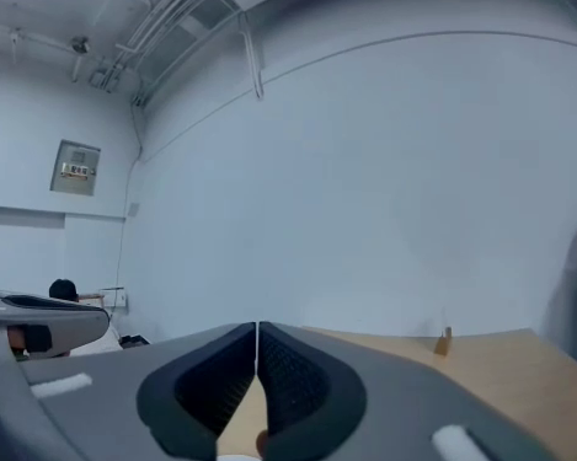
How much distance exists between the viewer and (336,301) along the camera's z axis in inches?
27.81

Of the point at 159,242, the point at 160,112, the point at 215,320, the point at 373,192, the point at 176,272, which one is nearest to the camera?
the point at 373,192

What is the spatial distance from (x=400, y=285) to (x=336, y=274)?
23.9 cm

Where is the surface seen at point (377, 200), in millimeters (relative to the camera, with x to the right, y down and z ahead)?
(335, -111, 678)

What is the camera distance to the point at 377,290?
2.128 ft

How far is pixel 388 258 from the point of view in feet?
2.12

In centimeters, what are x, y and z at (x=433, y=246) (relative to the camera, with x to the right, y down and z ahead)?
(51.2, 5.3, 58.2)

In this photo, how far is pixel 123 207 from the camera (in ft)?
4.80

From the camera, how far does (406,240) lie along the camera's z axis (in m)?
0.62

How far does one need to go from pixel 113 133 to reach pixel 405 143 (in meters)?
2.47

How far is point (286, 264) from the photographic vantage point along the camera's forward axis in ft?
2.66

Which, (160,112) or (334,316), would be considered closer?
(334,316)

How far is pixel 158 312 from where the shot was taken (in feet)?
4.10

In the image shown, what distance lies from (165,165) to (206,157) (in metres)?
0.56

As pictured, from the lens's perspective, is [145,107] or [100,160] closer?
[100,160]

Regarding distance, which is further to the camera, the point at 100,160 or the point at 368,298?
the point at 100,160

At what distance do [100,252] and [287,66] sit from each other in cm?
216.6

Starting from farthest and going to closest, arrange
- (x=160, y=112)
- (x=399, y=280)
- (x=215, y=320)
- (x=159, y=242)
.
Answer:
(x=160, y=112)
(x=159, y=242)
(x=215, y=320)
(x=399, y=280)

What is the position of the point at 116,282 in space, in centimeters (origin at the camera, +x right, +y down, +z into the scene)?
(-169.2, 51.9, 134.5)

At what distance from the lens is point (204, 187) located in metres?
1.08

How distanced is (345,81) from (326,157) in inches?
15.96

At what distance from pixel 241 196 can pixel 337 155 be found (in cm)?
51.1

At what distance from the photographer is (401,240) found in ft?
2.07
